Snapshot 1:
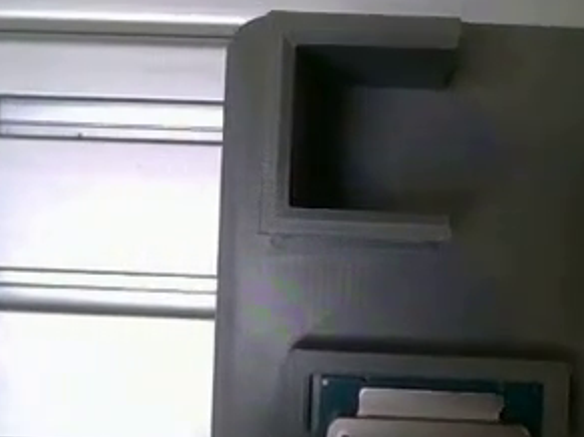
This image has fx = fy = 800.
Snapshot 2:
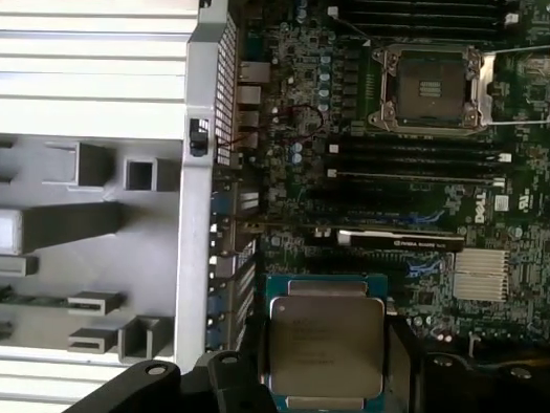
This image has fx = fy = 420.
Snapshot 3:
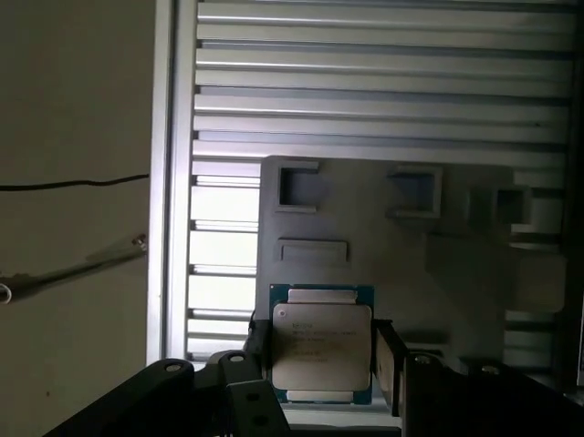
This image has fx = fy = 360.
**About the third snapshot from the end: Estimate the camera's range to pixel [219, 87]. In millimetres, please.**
about 183 millimetres

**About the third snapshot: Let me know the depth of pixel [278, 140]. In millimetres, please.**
about 315 millimetres

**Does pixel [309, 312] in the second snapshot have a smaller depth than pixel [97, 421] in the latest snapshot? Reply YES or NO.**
NO

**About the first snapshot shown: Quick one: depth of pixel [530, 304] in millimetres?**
about 168 millimetres

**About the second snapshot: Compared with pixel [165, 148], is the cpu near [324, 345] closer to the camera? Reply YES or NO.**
YES

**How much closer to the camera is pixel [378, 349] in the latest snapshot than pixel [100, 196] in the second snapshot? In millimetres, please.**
252 millimetres

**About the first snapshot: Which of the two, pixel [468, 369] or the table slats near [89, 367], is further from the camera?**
the table slats near [89, 367]

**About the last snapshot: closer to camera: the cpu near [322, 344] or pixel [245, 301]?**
the cpu near [322, 344]

